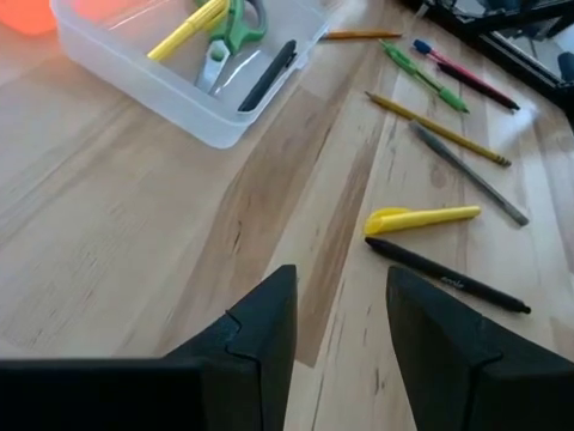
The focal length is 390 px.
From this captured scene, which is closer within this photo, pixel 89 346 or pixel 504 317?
pixel 89 346

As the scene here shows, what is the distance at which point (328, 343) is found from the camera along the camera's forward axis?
20.9 centimetres

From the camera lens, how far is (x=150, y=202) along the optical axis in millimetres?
219

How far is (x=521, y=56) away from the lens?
652 mm

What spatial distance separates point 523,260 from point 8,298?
0.365 metres

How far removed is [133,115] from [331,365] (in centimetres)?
19.3

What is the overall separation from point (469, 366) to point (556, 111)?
0.739 meters

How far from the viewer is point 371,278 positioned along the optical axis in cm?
24.9

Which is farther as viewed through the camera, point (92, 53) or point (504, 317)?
point (504, 317)

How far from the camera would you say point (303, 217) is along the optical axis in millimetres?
257

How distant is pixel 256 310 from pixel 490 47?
71.9cm

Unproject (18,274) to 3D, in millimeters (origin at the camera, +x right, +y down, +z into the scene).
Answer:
(-115, 25, 172)

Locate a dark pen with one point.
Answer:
(269, 74)

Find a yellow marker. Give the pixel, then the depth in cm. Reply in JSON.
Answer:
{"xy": [185, 29], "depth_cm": 29.0}

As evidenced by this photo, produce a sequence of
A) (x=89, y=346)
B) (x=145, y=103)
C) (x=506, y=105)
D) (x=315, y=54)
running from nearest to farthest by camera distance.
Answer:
(x=89, y=346) < (x=145, y=103) < (x=315, y=54) < (x=506, y=105)

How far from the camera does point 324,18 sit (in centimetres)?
37.0

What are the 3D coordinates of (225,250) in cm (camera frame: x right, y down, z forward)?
(-3.4, 2.0, 21.9)

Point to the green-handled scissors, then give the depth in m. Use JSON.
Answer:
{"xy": [231, 29], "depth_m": 0.328}

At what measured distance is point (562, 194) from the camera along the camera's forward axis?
444mm

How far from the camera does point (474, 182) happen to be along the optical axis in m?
0.376
